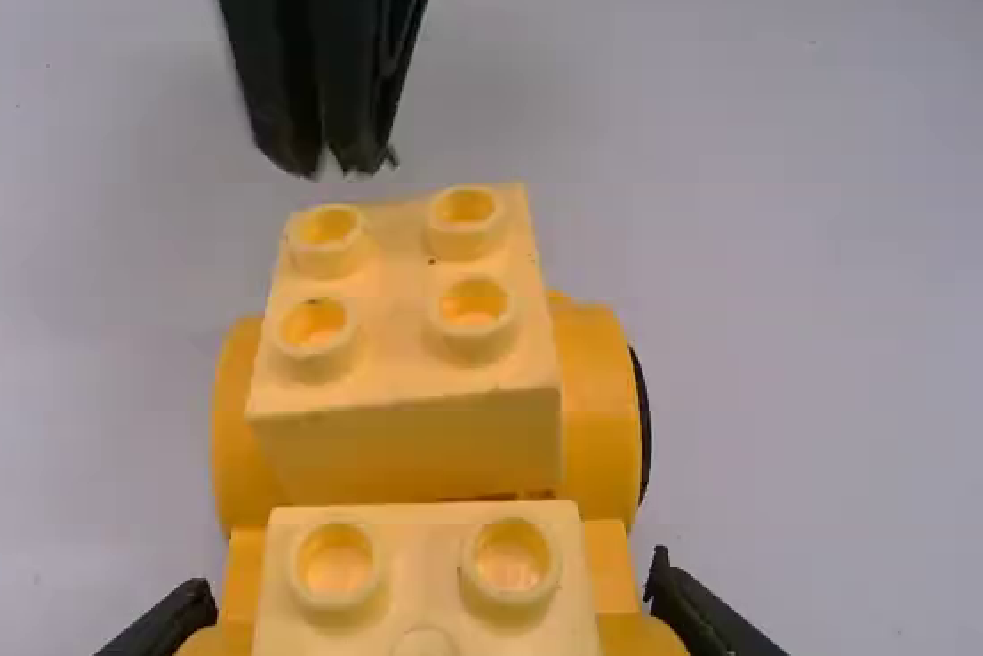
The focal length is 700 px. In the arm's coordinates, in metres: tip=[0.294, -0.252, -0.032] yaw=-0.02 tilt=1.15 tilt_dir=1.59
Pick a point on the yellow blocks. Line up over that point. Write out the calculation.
Yellow blocks: pixel (406, 443)
Going straight down, the gripper lands at: (433, 612)
Error right in the picture ≈ 0.000 m
Error up in the picture ≈ 0.005 m
Picture right, in the arm's axes = (cos(yaw), sin(yaw)) = (cos(-0.02), sin(-0.02)) = (1.000, -0.020)
Picture up, in the arm's axes = (-sin(yaw), cos(yaw)) = (0.020, 1.000)
Move = error right * picture right + error up * picture up = 0.000 * (1.000, -0.020) + 0.005 * (0.020, 1.000) = (0.000, 0.005) m
New position = tip + move = (0.294, -0.252) + (0.000, 0.005) = (0.294, -0.247) m
Length of the move = sqrt(0.000^2 + 0.005^2) = 0.005 m
Lined up before moving (within 0.02 m)? 0.005 < 0.02, so yes
